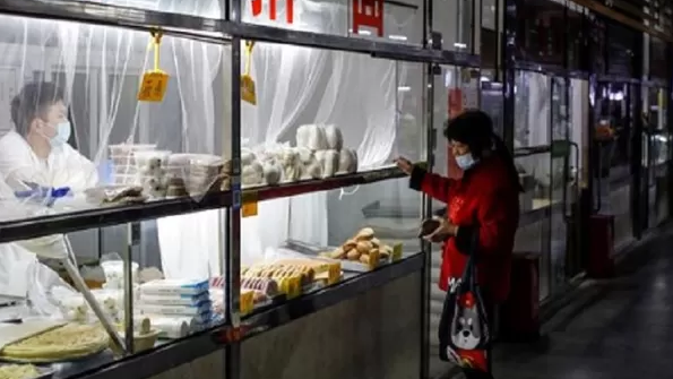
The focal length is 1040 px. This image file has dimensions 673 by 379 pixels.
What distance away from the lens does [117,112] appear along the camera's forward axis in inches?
166

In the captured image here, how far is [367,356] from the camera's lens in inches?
227

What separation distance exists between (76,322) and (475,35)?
4603 mm

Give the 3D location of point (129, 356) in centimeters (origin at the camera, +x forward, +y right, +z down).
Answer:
(376, -75, 61)

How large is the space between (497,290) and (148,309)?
2182mm

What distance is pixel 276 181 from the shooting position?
15.9 ft

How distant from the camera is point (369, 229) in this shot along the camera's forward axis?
630 centimetres

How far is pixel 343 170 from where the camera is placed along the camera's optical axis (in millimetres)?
5529

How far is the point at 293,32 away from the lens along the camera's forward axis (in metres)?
4.74

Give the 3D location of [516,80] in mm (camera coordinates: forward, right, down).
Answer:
(8764, 1489, -903)

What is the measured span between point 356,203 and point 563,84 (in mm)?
4646

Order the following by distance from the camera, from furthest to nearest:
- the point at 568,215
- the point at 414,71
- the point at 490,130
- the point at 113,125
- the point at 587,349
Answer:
the point at 568,215, the point at 587,349, the point at 414,71, the point at 490,130, the point at 113,125

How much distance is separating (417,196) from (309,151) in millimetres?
1582

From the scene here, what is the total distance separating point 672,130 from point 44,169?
15314mm

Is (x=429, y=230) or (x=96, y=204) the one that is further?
(x=429, y=230)

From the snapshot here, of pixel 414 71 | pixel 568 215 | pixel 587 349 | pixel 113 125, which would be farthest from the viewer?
pixel 568 215

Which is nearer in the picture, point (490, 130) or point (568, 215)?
point (490, 130)

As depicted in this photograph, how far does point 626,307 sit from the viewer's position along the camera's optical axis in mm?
9848

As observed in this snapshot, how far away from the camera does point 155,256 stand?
4.72 m

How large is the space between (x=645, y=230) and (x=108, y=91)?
12.4 m

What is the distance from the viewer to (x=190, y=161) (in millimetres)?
4135

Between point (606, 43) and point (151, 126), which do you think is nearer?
point (151, 126)

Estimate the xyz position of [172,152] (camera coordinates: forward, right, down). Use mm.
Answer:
(4484, -712, -162)
